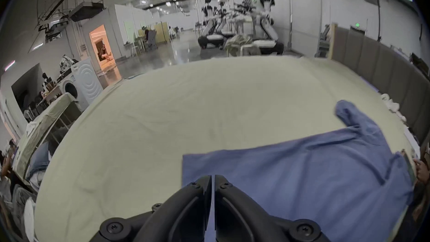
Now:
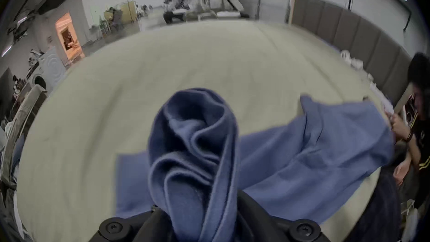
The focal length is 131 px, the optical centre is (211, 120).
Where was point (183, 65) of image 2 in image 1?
[283, 140]
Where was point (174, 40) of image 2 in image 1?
[247, 89]
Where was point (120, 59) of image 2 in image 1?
[186, 106]
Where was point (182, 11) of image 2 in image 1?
[216, 37]
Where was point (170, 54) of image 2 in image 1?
[258, 116]
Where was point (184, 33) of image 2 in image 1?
[252, 79]
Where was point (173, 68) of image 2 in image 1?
[274, 143]
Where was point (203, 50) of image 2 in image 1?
[291, 116]
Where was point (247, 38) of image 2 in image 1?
[317, 94]
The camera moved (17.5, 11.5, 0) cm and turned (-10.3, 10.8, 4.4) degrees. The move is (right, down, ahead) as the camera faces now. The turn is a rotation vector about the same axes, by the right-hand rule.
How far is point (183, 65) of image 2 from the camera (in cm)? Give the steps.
Match in image 1: (283, 140)
Lens distortion: too large to triangulate
Depth by eye ~ 28.9 cm
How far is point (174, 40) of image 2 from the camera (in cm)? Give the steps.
Match in image 1: (247, 89)
Lens distortion: too large to triangulate
Depth by eye ~ 43.5 cm
